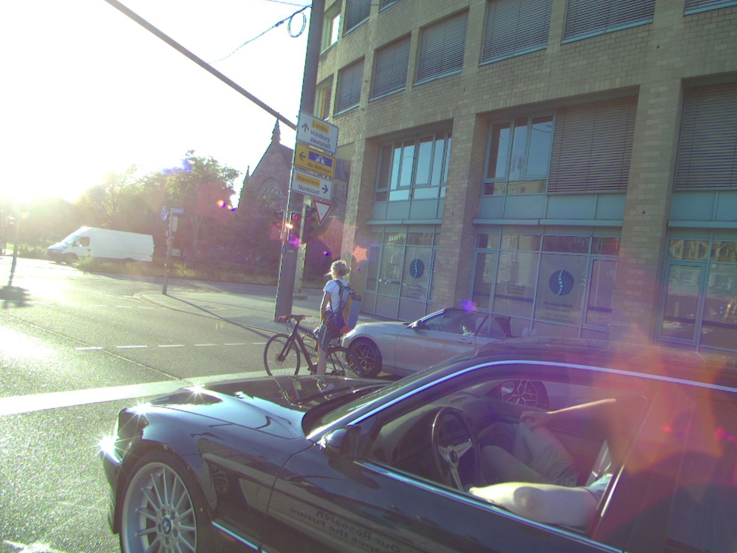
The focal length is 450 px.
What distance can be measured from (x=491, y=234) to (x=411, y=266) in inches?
138

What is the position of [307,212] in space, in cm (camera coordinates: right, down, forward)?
(-306, -309, 2329)

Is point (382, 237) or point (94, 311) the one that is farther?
point (382, 237)

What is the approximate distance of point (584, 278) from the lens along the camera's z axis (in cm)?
1220

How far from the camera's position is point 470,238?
1447 cm

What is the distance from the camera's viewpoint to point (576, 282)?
486 inches

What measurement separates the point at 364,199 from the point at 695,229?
11.5 m

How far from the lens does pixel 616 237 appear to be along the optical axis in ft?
38.4

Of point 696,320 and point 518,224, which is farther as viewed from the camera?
point 518,224

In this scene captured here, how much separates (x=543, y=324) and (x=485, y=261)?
2759 millimetres

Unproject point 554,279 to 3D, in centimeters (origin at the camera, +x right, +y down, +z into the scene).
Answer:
(534, 9, 1274)

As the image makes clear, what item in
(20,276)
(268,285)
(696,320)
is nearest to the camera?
(696,320)

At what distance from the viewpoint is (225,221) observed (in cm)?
6310

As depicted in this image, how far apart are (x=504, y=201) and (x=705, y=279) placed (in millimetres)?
5752

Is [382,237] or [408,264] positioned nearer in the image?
[408,264]

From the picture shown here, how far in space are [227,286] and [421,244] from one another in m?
16.0

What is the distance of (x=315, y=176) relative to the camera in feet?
45.3

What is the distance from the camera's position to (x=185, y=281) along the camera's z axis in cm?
2949

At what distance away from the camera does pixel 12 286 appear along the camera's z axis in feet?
48.5

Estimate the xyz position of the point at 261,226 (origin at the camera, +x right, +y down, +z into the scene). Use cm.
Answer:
(-1296, -589, 5663)

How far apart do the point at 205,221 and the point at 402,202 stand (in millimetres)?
38613

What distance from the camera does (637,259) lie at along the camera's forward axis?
10.7 m

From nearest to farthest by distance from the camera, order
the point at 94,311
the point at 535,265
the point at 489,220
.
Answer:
the point at 94,311 < the point at 535,265 < the point at 489,220
